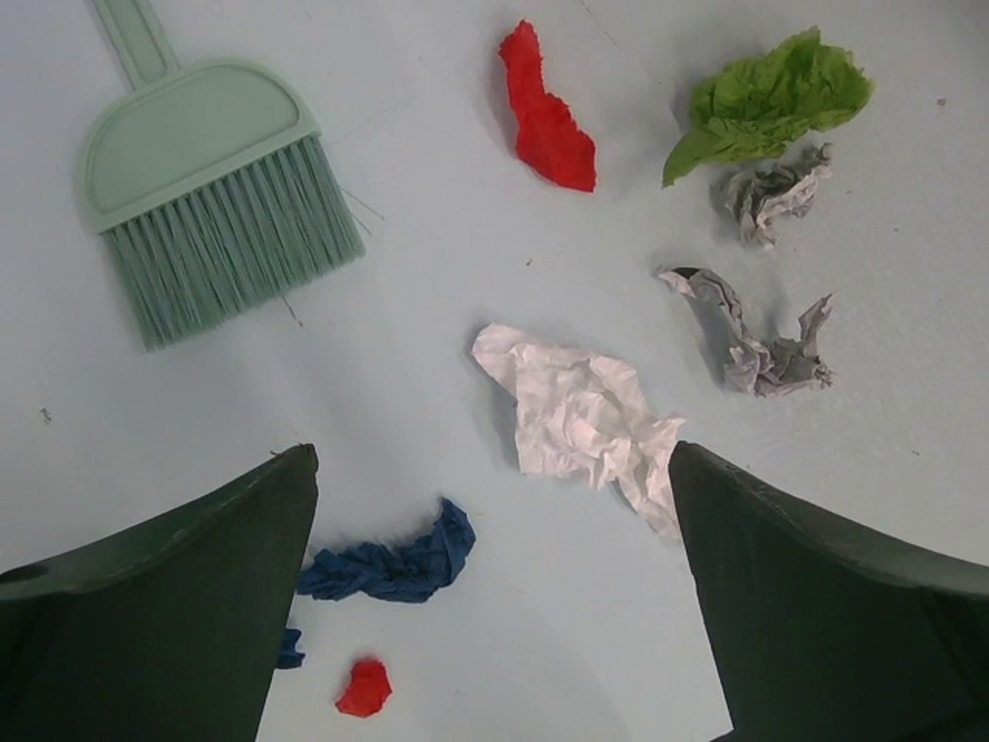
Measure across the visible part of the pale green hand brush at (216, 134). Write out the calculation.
Actual size ~ 11.7 cm
Opposite edges: (83, 194), (298, 98)
Size in pixels = sqrt((298 - 83)**2 + (194 - 98)**2) = 235 px
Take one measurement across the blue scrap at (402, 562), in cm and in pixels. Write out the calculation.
Actual size ~ 8.8 cm
Opposite edges: (317, 599), (474, 532)
Size in pixels = sqrt((474 - 317)**2 + (599 - 532)**2) = 171 px
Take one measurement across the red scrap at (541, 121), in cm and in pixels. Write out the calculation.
Actual size ~ 7.7 cm
Opposite edges: (501, 44), (577, 189)
Size in pixels = sqrt((577 - 501)**2 + (189 - 44)**2) = 164 px
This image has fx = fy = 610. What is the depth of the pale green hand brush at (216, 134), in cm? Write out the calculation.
Depth = focal length * actual size / size in pixels = 610 * 11.7 / 235 = 30.4 cm
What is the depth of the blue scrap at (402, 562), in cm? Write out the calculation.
Depth = focal length * actual size / size in pixels = 610 * 8.8 / 171 = 31.4 cm
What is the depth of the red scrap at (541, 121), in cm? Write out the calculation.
Depth = focal length * actual size / size in pixels = 610 * 7.7 / 164 = 28.6 cm
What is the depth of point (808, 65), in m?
0.272
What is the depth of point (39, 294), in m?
0.302
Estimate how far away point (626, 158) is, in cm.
29.7
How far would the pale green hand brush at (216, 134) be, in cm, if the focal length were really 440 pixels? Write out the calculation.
Depth = focal length * actual size / size in pixels = 440 * 11.7 / 235 = 21.9 cm
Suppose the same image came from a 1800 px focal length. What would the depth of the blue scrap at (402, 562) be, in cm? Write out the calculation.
Depth = focal length * actual size / size in pixels = 1800 * 8.8 / 171 = 92.6 cm
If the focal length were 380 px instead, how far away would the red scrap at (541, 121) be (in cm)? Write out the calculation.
Depth = focal length * actual size / size in pixels = 380 * 7.7 / 164 = 17.8 cm
